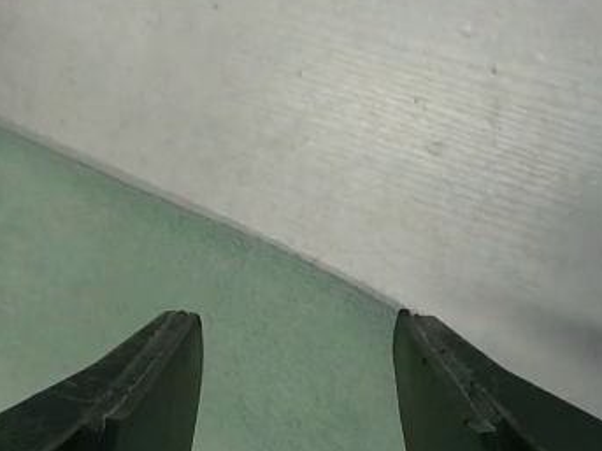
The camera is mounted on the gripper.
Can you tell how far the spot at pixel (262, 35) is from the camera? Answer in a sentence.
The range from the camera to the spot at pixel (262, 35) is 25.3 centimeters.
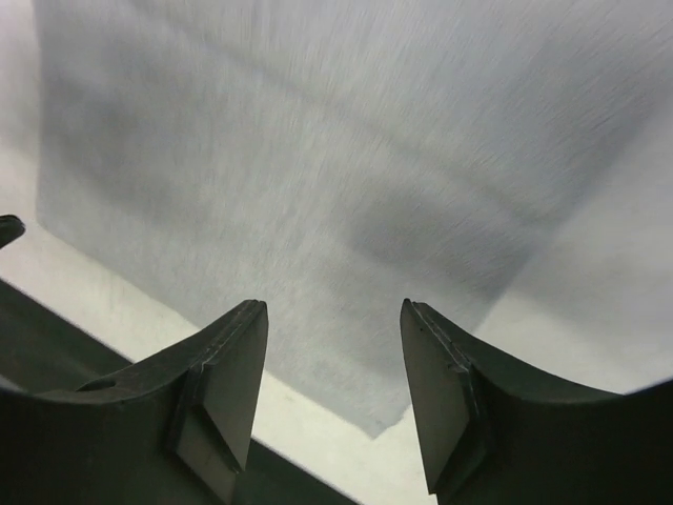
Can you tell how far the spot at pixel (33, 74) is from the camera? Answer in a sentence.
The range from the camera to the spot at pixel (33, 74) is 21.8 centimeters.
